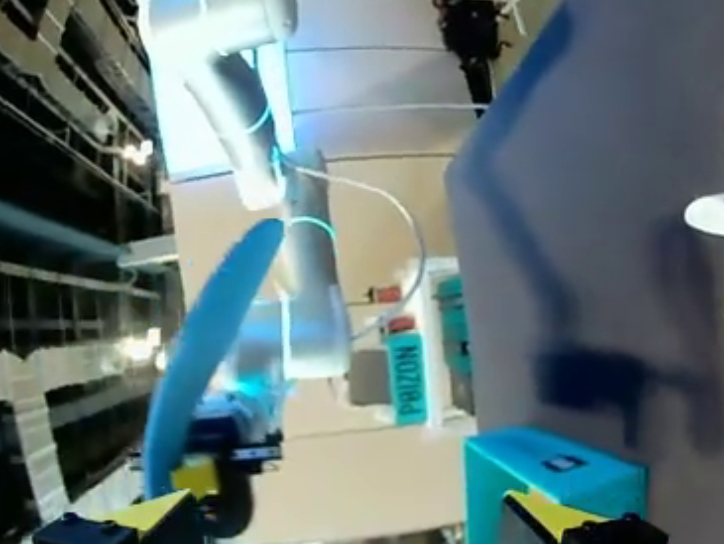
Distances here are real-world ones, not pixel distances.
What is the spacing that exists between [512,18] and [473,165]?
1646 mm

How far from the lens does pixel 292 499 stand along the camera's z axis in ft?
7.620

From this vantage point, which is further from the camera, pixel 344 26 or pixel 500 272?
pixel 344 26

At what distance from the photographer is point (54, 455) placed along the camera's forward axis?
131.84 inches

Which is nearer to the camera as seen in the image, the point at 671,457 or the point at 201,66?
the point at 671,457

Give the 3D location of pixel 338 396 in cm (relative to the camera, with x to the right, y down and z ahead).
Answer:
(-11.8, 61.1, 200.8)

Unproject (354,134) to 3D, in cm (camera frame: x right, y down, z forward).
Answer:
(-4.1, -77.5, 226.2)

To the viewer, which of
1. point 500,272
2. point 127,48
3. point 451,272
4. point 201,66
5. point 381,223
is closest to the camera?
point 201,66

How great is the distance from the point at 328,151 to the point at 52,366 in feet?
13.425

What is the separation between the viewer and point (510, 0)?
1.845 m

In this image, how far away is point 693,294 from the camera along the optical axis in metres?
0.334

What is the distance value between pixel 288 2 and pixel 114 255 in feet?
19.154

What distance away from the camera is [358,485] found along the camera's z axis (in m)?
2.386

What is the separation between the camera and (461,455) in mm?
2488

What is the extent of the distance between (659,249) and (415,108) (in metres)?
2.103

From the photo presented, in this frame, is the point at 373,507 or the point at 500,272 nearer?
the point at 500,272

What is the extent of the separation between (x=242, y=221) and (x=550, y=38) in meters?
1.898

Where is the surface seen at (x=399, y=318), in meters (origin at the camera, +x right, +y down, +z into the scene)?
(0.173, 0.212, 1.907)

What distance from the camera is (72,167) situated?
444.3 centimetres

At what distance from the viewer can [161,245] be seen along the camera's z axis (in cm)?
556.0

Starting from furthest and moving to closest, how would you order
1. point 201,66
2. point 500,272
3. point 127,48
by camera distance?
point 127,48, point 500,272, point 201,66

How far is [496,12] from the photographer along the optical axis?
6.624 feet

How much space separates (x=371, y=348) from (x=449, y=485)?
1185mm
